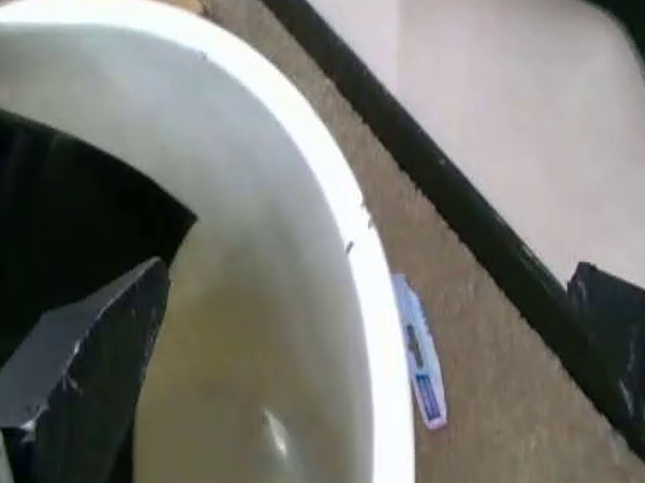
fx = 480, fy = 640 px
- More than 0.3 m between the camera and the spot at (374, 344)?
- No.
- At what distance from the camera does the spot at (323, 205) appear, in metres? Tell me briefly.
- Close to 0.149 m.
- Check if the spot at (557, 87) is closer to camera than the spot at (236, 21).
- Yes.
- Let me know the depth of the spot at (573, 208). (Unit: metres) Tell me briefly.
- Somewhere near 0.330 m.
